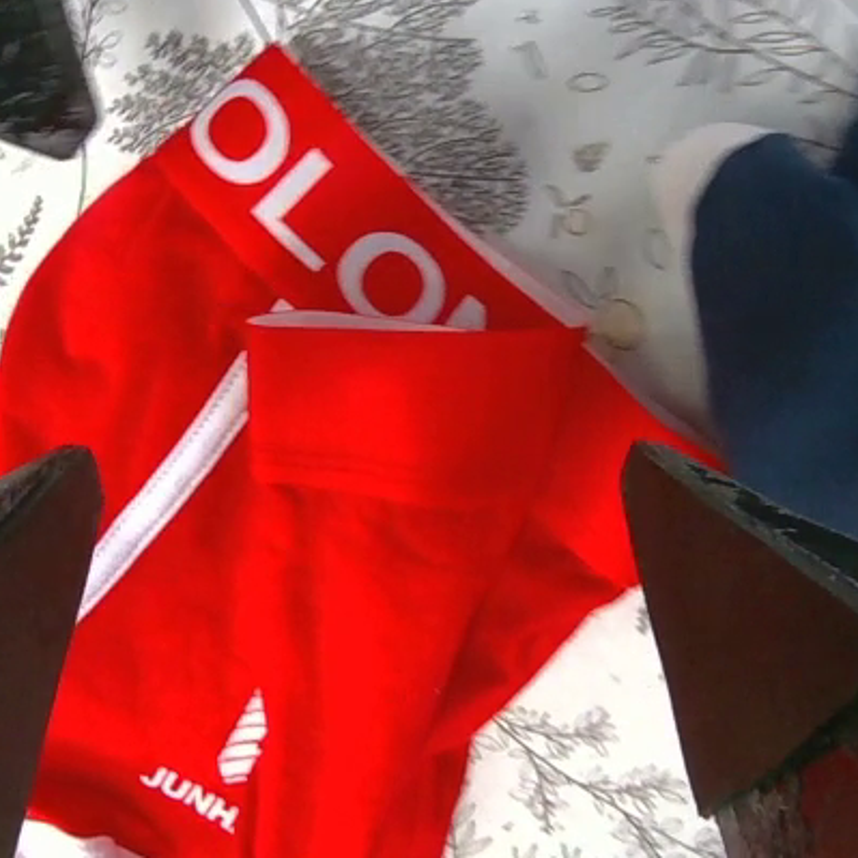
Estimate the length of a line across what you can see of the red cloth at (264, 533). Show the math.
Actual span ~ 13.5 cm
Endpoints: (19, 305), (477, 732)
Apparent span = sqrt((477 - 19)**2 + (732 - 305)**2) = 626 px
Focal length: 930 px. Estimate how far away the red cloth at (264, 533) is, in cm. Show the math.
Depth = focal length * actual span / apparent span = 930 * 13.5 / 626 = 20.1 cm
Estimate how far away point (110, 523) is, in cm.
19.9
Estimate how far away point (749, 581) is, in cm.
10.2
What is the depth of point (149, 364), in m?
0.19
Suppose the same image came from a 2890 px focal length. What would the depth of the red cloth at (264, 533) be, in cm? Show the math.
Depth = focal length * actual span / apparent span = 2890 * 13.5 / 626 = 62.3 cm
